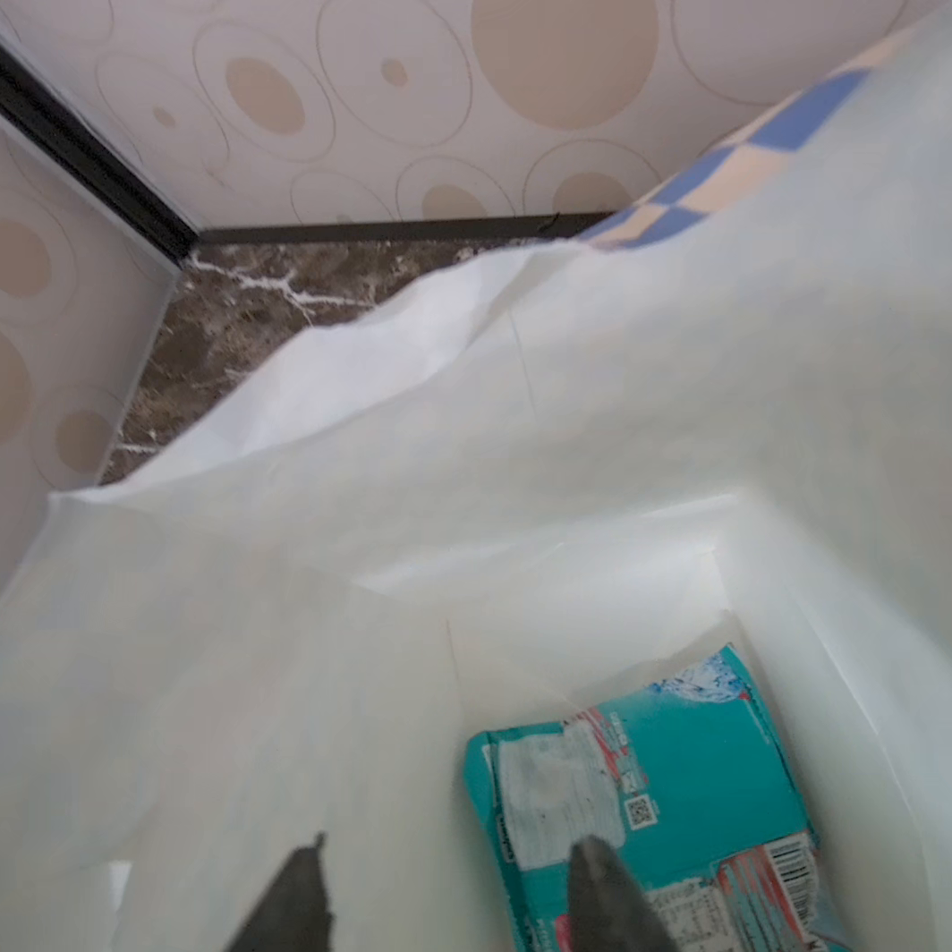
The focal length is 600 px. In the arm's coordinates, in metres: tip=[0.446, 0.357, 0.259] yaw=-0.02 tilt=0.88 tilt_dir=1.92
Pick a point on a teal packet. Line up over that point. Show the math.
Teal packet: at (663, 773)
Where the gripper would land: (635, 804)
Error right in the image ≈ 0.014 m
Error up in the image ≈ 0.013 m
Image right, in the arm's axes = (cos(yaw), sin(yaw)) = (cos(-0.02), sin(-0.02)) = (1.000, -0.020)
Image up, in the arm's axes = (-sin(yaw), cos(yaw)) = (0.020, 1.000)
Move = error right · image right + error up · image up = 0.014 · (1.000, -0.020) + 0.013 · (0.020, 1.000) = (0.014, 0.013) m
New position = tip + move = (0.446, 0.357) + (0.014, 0.013) = (0.460, 0.370) m
Length of the move = √(0.014² + 0.013²) = 0.019 m
Already lined up (within 0.02 m)? 0.019 < 0.02, so yes
